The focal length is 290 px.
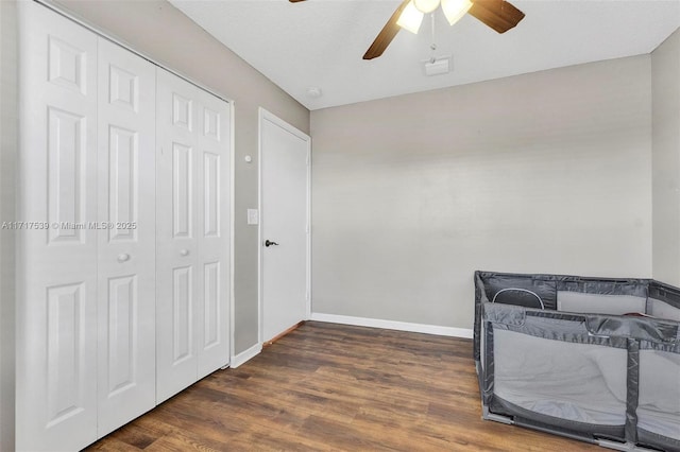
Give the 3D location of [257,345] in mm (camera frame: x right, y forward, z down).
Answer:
(-747, 2654, 1085)

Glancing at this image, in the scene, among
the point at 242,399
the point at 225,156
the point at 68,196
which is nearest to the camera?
the point at 68,196

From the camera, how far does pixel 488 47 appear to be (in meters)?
2.35

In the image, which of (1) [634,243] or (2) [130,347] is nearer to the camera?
(2) [130,347]

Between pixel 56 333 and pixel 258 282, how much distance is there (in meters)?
1.46

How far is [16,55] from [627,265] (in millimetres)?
4175

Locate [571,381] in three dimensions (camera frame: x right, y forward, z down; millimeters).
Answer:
(1214, 1537, 818)

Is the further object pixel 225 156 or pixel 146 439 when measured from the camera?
pixel 225 156

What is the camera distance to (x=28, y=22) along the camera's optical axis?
124 cm

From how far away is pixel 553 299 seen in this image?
2.53 meters

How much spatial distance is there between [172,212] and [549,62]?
10.8 feet

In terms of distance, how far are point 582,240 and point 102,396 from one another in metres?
3.68

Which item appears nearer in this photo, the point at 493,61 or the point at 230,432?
the point at 230,432

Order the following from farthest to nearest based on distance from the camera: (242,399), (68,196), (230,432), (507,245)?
(507,245) > (242,399) > (230,432) > (68,196)

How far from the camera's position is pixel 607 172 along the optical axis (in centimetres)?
257

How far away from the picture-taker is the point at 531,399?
63.6 inches

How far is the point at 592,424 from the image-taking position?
4.97 feet

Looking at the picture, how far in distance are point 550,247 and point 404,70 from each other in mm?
2134

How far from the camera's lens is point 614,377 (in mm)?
1468

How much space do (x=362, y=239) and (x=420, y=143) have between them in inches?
48.2

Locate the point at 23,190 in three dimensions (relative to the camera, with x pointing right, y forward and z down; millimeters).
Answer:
(-1340, 1240, -151)

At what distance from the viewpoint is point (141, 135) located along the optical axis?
1706 millimetres

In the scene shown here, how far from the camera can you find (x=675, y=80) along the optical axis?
7.13 feet
